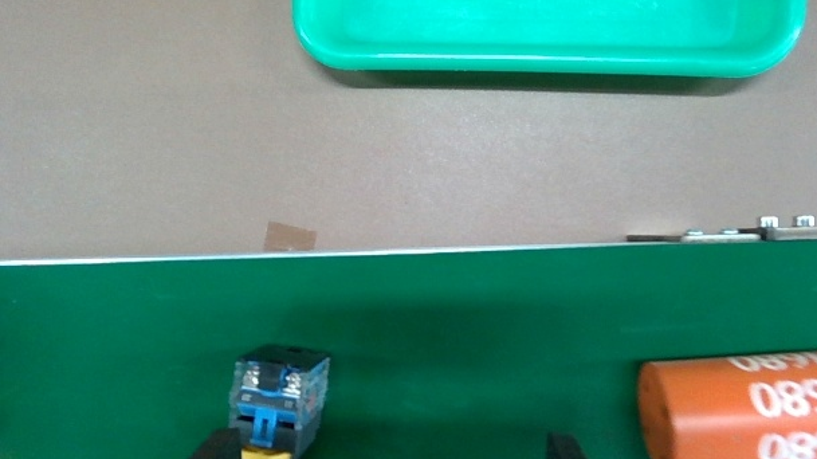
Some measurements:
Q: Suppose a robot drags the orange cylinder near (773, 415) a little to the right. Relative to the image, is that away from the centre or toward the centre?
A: Away from the centre.
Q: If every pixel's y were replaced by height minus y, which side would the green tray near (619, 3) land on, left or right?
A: Right.
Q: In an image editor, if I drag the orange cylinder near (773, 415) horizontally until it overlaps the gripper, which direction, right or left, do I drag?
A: Left.
